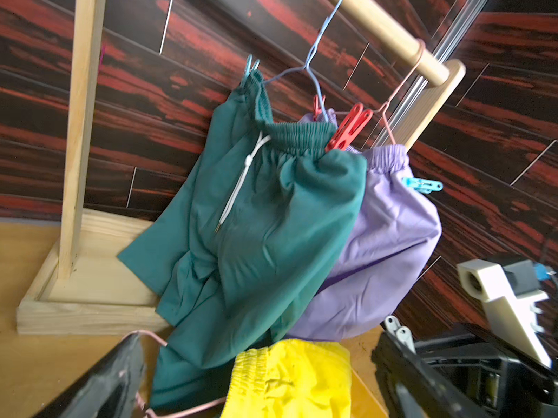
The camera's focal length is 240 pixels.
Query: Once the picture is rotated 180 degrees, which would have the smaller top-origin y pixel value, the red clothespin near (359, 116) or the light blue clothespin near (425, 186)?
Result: the light blue clothespin
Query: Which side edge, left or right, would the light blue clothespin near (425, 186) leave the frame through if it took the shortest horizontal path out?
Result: right
